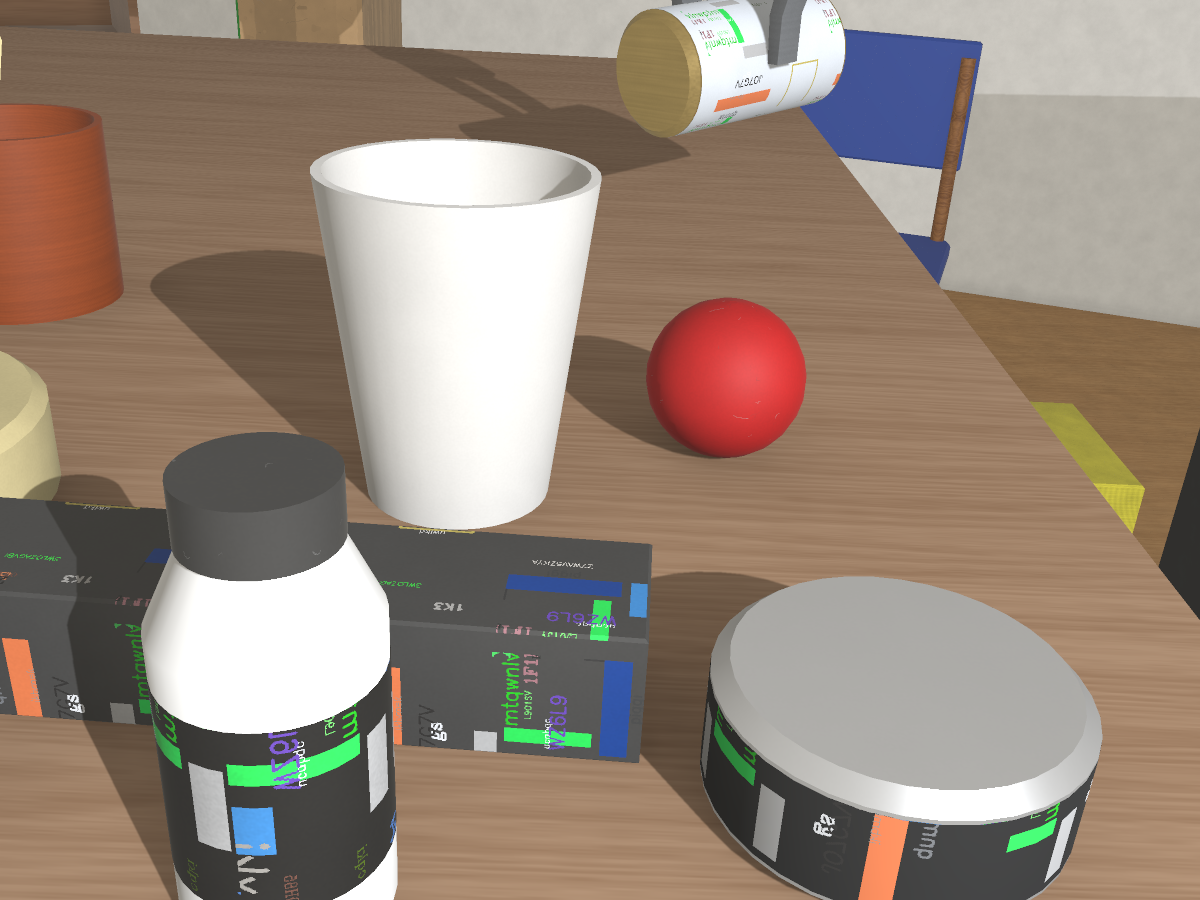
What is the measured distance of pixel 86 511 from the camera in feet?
1.016

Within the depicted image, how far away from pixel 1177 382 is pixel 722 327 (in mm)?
3042

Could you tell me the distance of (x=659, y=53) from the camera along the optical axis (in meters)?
0.630

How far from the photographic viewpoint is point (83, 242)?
52.3 cm

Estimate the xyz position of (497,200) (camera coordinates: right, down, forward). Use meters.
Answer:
(-0.034, -0.083, 0.402)

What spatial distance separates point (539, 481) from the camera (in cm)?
39.1

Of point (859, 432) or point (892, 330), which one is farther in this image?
point (892, 330)

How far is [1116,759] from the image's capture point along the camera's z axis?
0.297 meters

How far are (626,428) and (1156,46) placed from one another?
3.323 metres

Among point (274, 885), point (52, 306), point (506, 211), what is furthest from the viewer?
point (52, 306)

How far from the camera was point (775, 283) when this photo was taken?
622 millimetres

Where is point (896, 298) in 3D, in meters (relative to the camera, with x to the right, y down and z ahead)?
(0.150, -0.077, 0.610)

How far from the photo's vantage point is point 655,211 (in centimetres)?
73.7

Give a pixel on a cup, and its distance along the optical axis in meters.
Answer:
(456,316), 0.340 meters

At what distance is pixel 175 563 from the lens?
20.5 cm

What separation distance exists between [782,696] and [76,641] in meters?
0.162

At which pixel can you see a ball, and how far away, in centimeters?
(726, 377), 40.2 centimeters

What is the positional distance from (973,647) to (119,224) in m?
0.543
